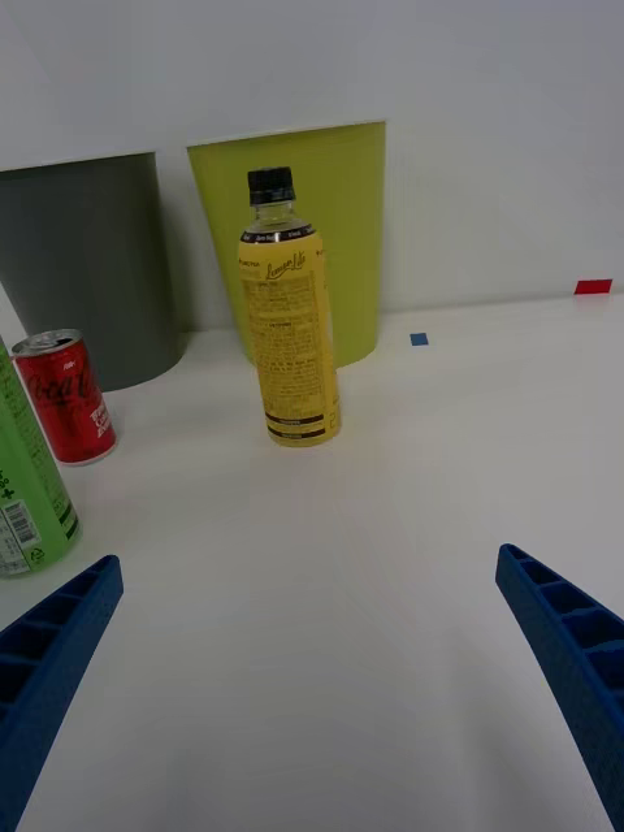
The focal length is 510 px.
1. How broad is the taller yellow bottle at (x=290, y=326) in centimetres? Round it.
6 cm
2. Based on this photo, what's the distance between the short red can at (x=68, y=397) and the squat green bottle at (x=26, y=482) in centimetres? Round it.
12 cm
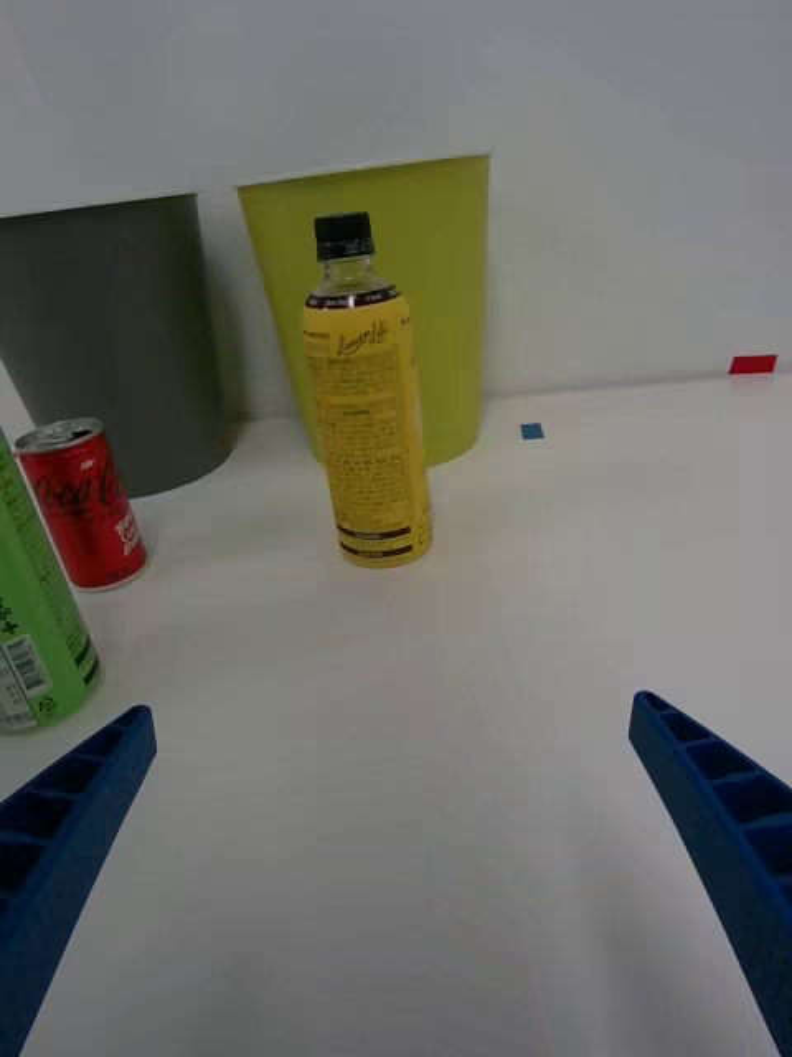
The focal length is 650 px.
3. Based on this photo, what's the distance between the squat green bottle at (x=35, y=601) and the light green bin at (x=421, y=279) in centimetres? Round it.
33 cm
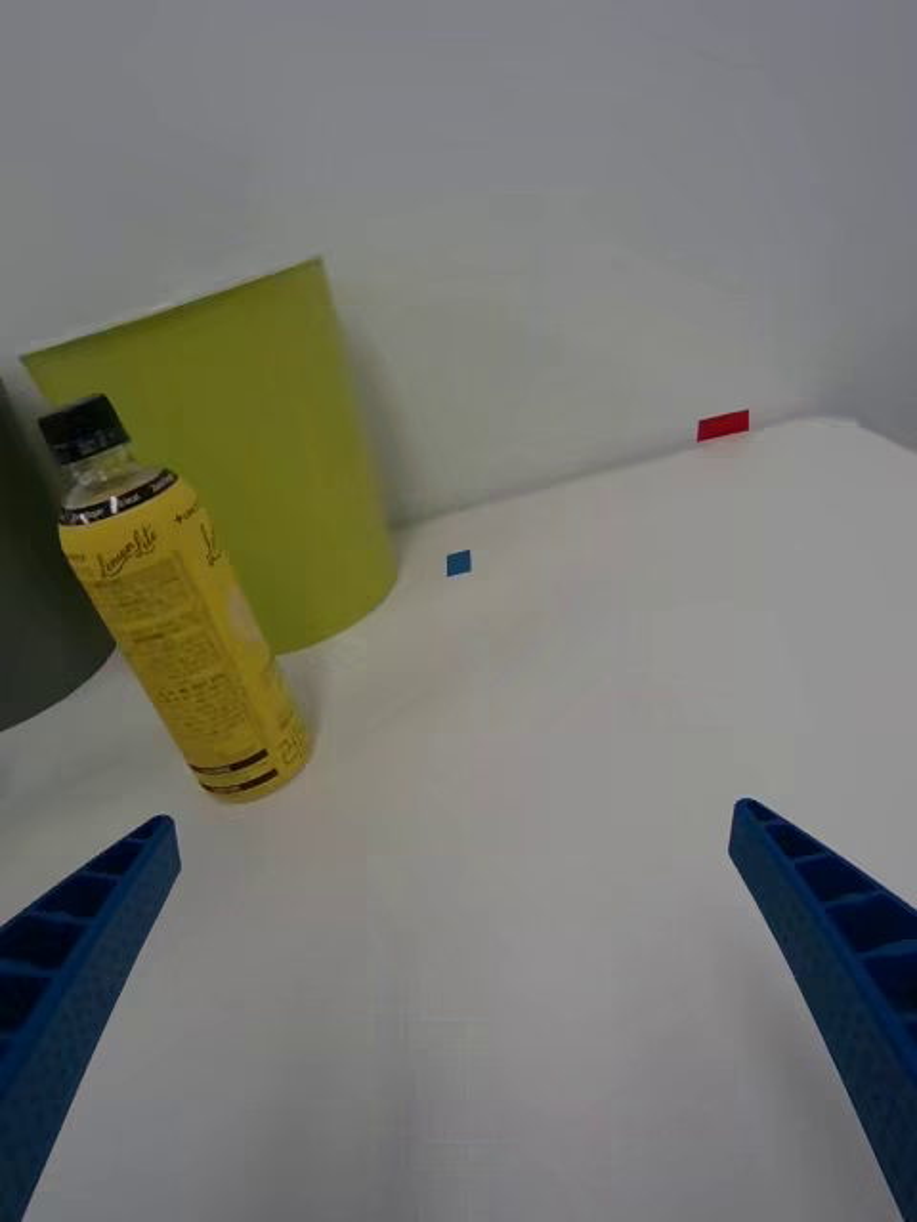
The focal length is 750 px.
4. Based on this photo, what's the distance between the yellow bottle at (x=176, y=621) and the gray bin at (x=31, y=629) in centimetres? Round it.
25 cm
